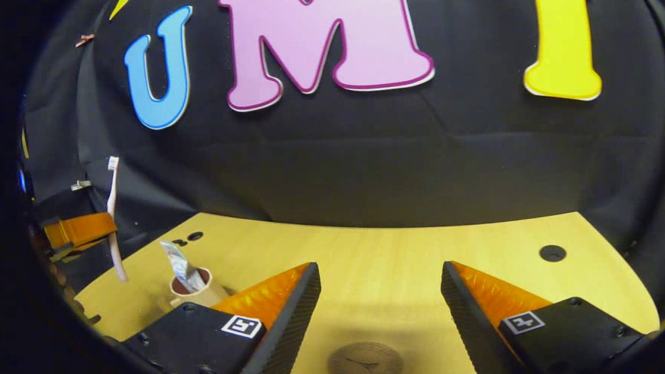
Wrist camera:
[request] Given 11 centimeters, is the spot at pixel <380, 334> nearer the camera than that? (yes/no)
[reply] no
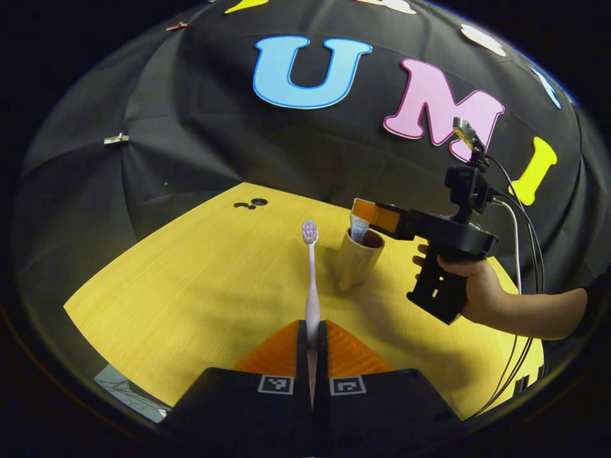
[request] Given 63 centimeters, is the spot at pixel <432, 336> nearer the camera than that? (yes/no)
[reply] yes
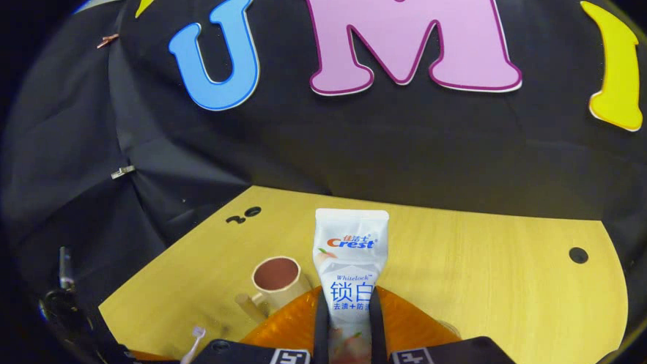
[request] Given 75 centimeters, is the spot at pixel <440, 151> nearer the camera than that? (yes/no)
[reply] yes
